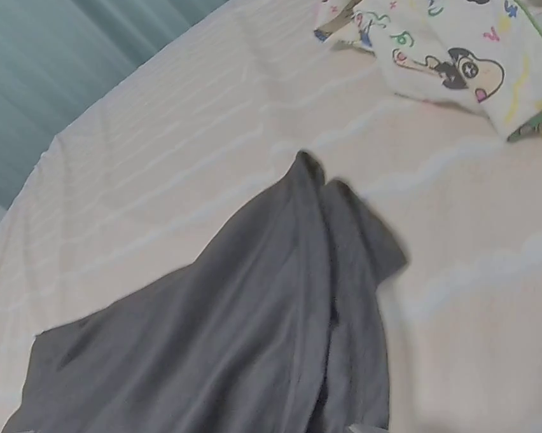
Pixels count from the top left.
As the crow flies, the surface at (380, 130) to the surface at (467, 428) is 19.3cm.
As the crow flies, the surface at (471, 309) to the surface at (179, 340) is 15.1cm.
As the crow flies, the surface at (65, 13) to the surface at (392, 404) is 177.1cm.
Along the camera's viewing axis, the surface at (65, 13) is 121.6cm out.
